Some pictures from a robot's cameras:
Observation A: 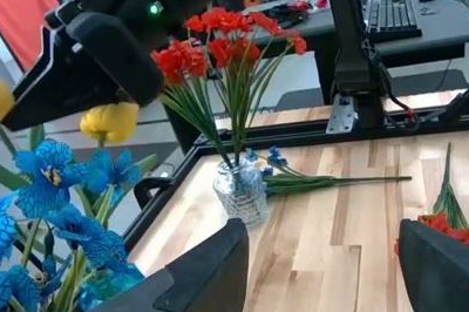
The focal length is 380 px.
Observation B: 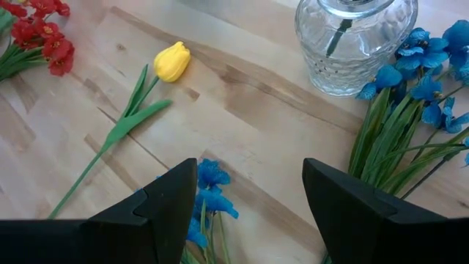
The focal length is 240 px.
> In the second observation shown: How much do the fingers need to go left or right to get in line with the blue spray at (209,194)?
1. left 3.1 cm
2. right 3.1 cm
1
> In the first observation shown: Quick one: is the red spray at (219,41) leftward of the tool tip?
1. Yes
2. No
1
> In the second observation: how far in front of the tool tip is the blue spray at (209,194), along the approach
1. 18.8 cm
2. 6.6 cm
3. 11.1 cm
2
